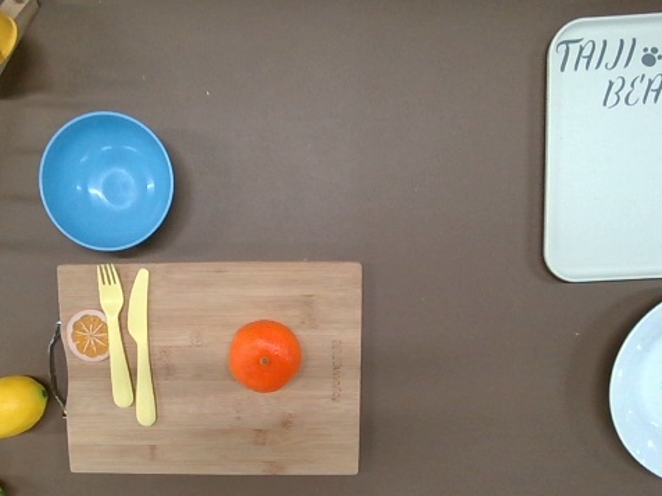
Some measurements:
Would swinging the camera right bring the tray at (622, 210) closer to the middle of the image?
yes
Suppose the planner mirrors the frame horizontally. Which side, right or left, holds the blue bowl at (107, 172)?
right
